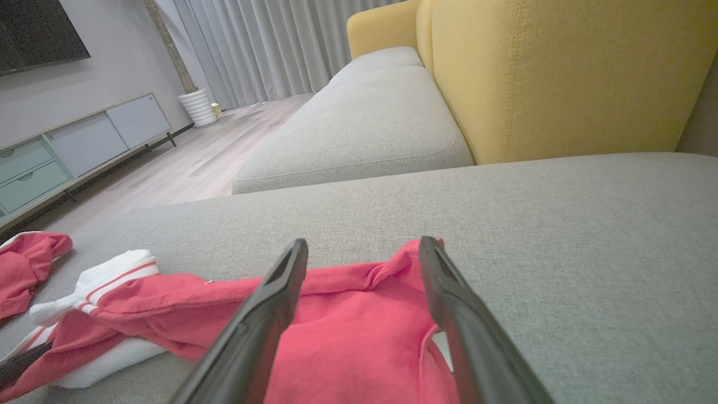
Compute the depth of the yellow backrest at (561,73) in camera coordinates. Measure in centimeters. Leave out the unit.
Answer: 38.9
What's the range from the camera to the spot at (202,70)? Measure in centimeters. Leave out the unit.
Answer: 361.2
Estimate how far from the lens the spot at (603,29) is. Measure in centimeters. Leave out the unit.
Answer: 34.8
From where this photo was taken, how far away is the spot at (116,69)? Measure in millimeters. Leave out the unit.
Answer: 2450
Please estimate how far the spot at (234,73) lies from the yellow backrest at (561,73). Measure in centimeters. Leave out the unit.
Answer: 416.0
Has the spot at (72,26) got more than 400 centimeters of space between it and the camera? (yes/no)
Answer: No.
